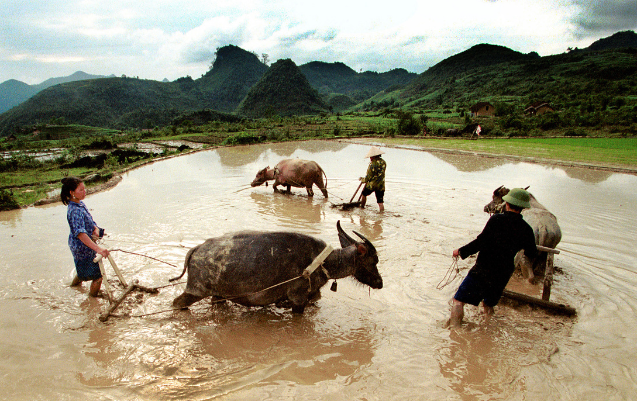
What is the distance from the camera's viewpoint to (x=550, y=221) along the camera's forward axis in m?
5.19

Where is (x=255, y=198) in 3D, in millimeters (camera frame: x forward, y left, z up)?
(10141, 1980, 65)

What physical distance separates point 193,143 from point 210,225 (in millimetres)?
23319

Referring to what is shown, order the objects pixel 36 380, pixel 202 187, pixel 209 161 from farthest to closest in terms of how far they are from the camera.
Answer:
1. pixel 209 161
2. pixel 202 187
3. pixel 36 380

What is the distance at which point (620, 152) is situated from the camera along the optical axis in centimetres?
1745

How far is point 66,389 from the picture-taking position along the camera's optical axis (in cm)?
293

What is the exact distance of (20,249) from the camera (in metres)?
5.94

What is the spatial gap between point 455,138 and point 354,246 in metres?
26.6

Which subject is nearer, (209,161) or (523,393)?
(523,393)

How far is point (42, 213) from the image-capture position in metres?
8.35

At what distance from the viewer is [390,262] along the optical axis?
5.74 metres

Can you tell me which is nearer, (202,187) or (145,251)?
(145,251)

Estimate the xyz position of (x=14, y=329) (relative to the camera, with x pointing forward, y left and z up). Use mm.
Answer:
(3699, 3589, -1522)

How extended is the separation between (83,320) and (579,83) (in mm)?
75692

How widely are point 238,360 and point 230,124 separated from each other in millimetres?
45470

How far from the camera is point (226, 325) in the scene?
3955 millimetres

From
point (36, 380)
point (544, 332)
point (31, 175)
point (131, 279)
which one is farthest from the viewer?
point (31, 175)

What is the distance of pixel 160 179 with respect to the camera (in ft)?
41.7

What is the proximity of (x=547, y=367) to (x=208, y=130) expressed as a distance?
134 ft

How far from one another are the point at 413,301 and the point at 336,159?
13.9m

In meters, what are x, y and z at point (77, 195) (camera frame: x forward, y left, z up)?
(3.97, 3.03, 0.06)

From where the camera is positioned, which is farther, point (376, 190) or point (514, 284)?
point (376, 190)

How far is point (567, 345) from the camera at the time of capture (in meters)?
3.70
